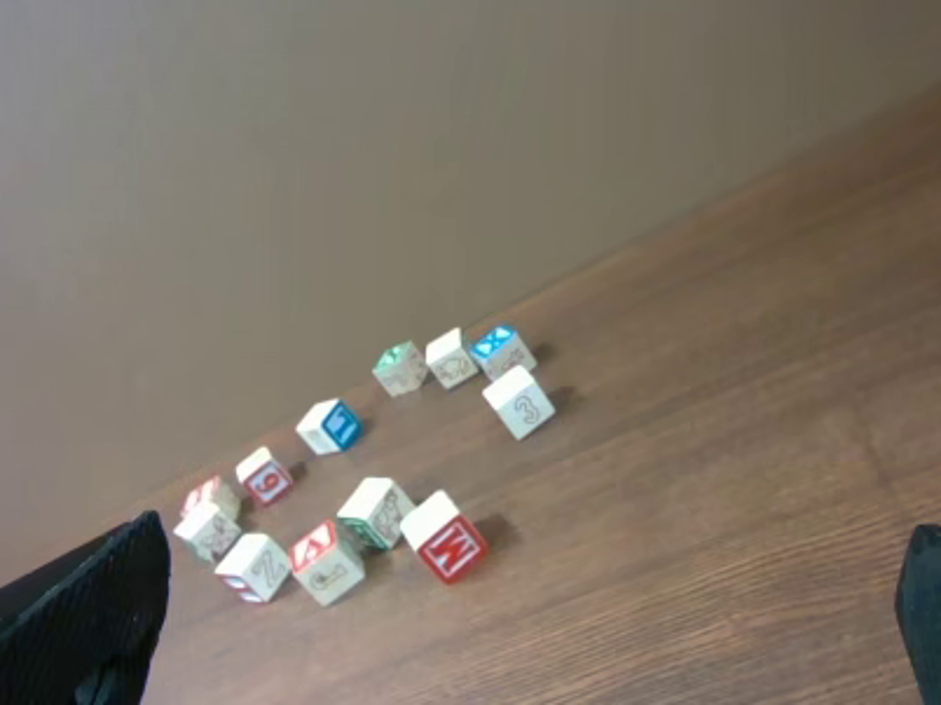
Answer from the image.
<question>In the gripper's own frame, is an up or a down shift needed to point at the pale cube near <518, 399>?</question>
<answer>down</answer>
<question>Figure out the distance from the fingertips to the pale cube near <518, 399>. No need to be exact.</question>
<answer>0.37 m</answer>
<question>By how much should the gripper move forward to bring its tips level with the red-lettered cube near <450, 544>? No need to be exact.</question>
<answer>0.22 m</answer>
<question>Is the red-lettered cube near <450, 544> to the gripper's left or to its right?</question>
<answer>left</answer>
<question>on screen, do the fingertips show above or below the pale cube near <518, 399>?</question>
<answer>below</answer>
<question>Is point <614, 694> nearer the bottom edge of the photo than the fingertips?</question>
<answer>yes</answer>
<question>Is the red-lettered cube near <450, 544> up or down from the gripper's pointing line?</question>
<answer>down</answer>
